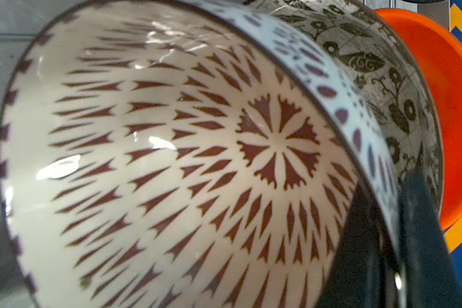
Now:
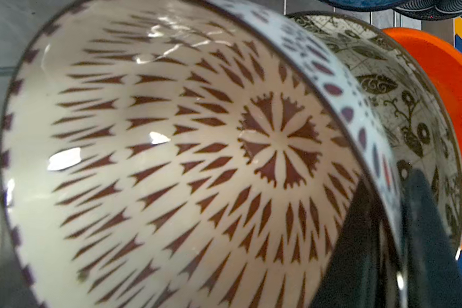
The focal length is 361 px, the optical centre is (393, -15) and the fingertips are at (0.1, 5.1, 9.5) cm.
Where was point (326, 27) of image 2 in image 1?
[311, 2]
